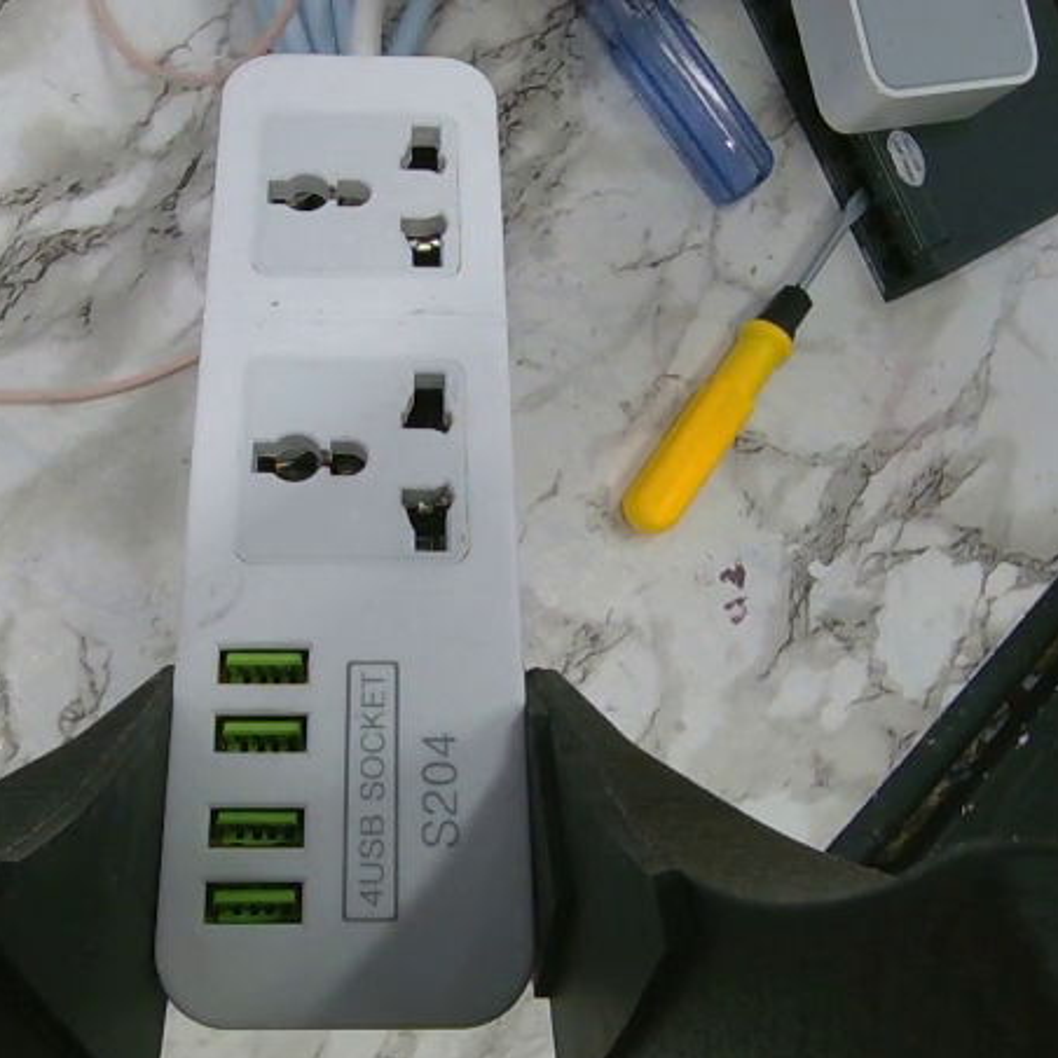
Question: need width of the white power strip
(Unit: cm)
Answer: 4.7

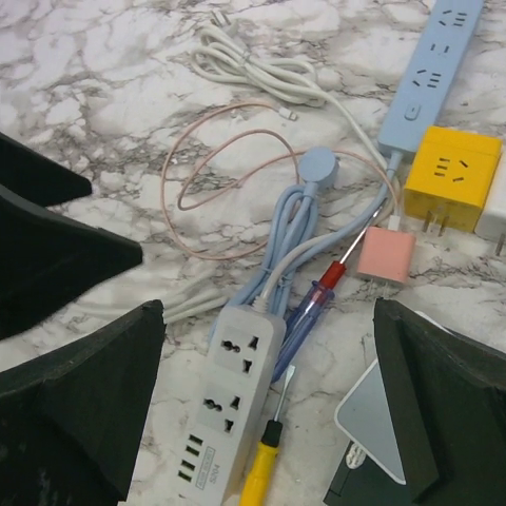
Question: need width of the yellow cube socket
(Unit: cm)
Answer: 5.7

